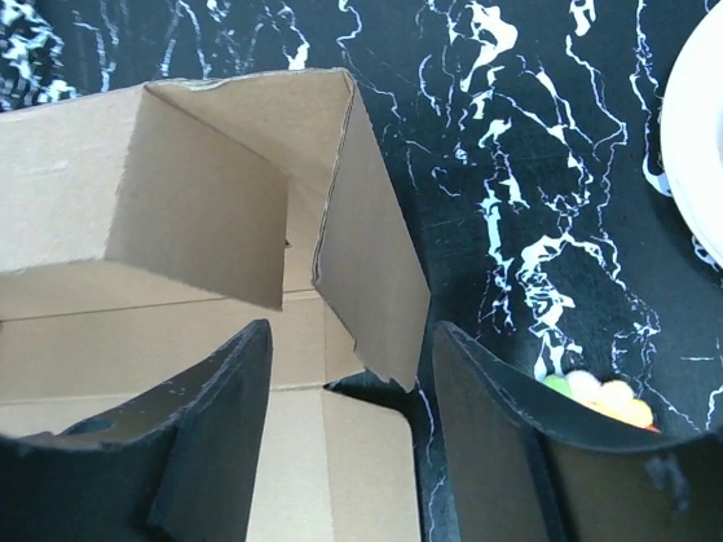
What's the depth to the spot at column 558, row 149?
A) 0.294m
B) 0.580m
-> A
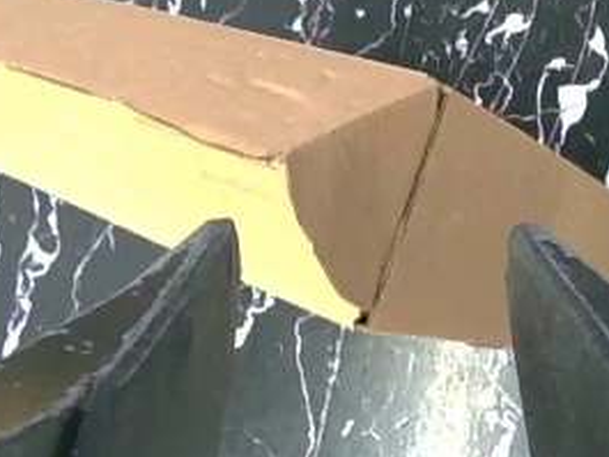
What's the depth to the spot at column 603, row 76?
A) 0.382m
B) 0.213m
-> A
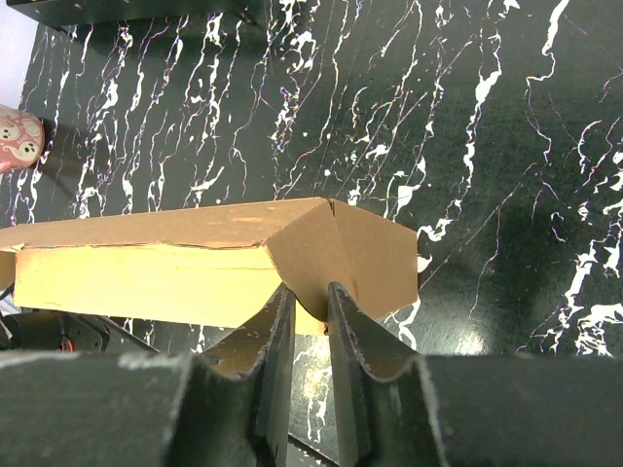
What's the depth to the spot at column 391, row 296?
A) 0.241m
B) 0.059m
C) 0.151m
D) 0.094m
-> A
